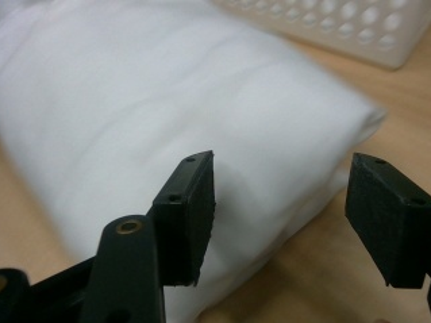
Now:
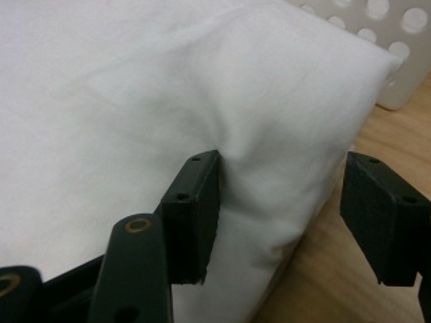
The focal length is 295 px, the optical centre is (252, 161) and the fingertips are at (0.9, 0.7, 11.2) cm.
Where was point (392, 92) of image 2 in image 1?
[389, 55]
